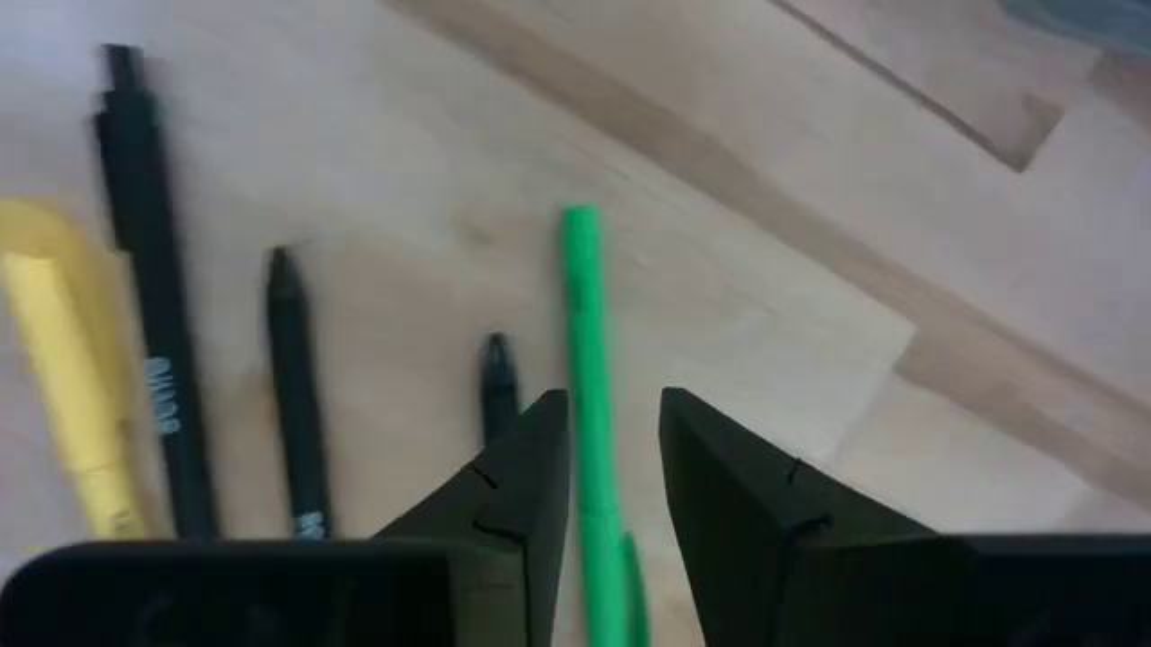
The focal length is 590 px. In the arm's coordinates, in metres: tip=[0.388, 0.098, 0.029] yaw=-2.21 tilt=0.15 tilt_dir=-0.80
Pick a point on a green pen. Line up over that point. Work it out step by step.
Green pen: pixel (585, 342)
Going straight down, the gripper lands at: (608, 366)
Offset right in the picture ≈ -0.006 m
Offset up in the picture ≈ 0.007 m
Picture right, in the arm's axes = (cos(yaw), sin(yaw)) = (cos(-2.21), sin(-2.21)) = (-0.597, -0.803)
Picture up, in the arm's axes = (-sin(yaw), cos(yaw)) = (0.803, -0.597)
Move = offset right × picture right + offset up × picture up = -0.006 × (-0.597, -0.803) + 0.007 × (0.803, -0.597) = (0.009, 0.001) m
Goal = tip + move = (0.388, 0.098) + (0.009, 0.001) = (0.397, 0.099) m
Length of the move = √(0.009² + 0.001²) = 0.009 m
Lined up already (within 0.02 m)? 0.009 < 0.02, so yes
